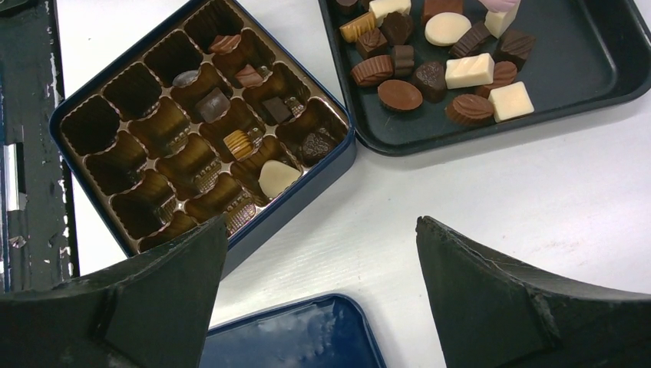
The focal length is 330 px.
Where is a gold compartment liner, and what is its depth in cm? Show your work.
Position in the image: (163, 174)
Endpoints: (106, 212), (288, 57)
Span in the image = sqrt((288 - 106)^2 + (212 - 57)^2) = 239 px
True span: about 18.0 cm
Distance = focal length * true span / span in the image = 330 * 18.0 / 239 = 24.9 cm
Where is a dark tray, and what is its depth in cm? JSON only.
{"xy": [312, 333], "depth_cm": 25.7}
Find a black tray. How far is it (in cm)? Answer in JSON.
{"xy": [586, 72], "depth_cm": 27.8}
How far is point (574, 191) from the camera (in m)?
0.26
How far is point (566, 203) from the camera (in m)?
0.26
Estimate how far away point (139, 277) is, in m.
0.08
